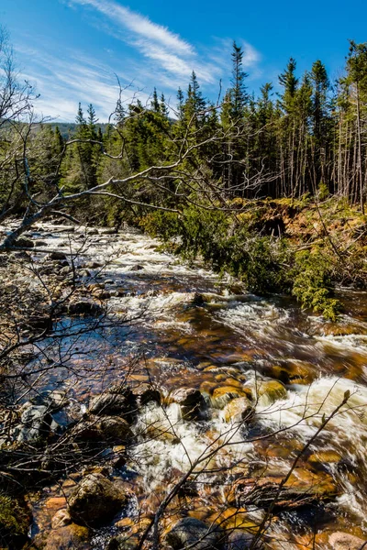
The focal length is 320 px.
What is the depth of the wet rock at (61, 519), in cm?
375.2
